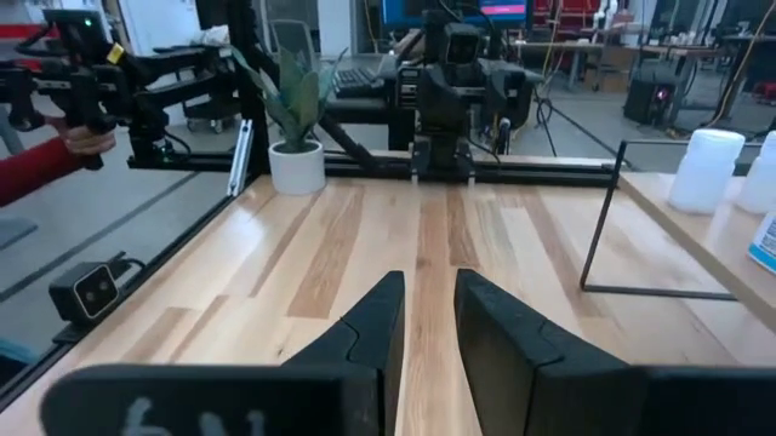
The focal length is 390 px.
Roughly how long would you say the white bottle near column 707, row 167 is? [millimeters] Looks like 65mm.
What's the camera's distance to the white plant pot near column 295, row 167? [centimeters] That's 72.3cm.
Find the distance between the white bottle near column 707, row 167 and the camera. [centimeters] The depth is 30.0cm.
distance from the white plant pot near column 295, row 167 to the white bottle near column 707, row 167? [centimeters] About 60.1cm, straight-line.
